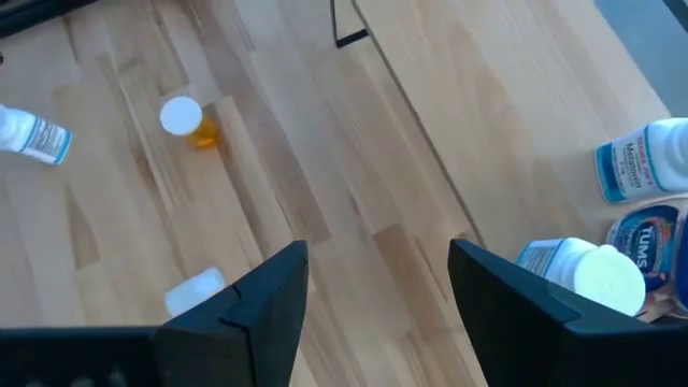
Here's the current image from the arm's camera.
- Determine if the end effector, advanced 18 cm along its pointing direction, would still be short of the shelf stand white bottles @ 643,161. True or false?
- false
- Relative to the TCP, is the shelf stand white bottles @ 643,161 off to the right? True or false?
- true
